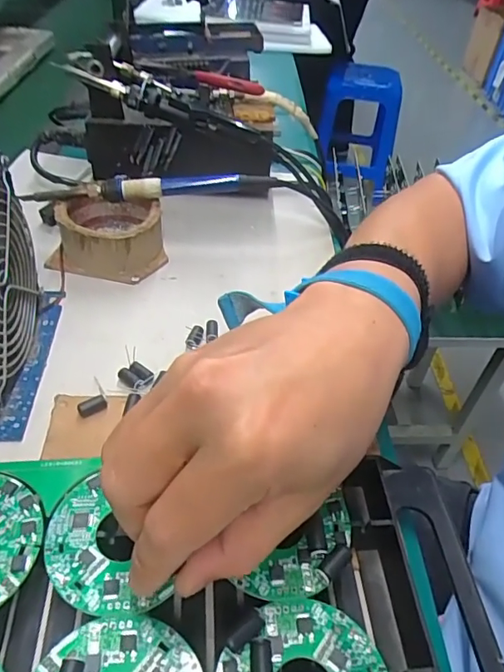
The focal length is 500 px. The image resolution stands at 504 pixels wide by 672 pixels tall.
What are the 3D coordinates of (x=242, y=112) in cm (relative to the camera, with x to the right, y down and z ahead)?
(-0.9, -21.4, 48.2)

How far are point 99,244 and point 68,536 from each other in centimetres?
23.3

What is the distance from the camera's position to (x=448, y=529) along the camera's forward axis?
26.5 cm

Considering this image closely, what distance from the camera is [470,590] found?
0.25 meters

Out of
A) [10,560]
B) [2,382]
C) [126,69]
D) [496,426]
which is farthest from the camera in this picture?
[496,426]

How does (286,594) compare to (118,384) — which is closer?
(286,594)

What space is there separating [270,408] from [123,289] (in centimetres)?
27.3

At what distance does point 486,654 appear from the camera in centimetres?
22.4

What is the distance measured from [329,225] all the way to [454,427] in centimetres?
73.9

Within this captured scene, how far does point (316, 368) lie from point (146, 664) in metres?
0.13

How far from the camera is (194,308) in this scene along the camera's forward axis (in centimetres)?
39.6

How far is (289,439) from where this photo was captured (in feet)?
0.53

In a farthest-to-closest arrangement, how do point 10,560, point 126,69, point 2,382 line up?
point 126,69 → point 2,382 → point 10,560

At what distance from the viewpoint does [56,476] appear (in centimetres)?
24.8

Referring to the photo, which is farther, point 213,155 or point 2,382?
point 213,155

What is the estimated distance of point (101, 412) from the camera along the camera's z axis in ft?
1.04

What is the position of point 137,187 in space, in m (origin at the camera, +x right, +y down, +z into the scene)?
(-0.093, -0.121, 0.411)

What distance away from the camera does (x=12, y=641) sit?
0.22 meters

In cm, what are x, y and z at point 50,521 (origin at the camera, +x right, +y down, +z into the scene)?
(-9.3, 8.6, 23.2)

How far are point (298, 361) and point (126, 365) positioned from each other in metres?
0.19

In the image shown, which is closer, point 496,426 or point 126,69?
point 126,69

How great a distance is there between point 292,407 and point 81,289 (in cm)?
28.6

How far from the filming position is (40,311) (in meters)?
0.38
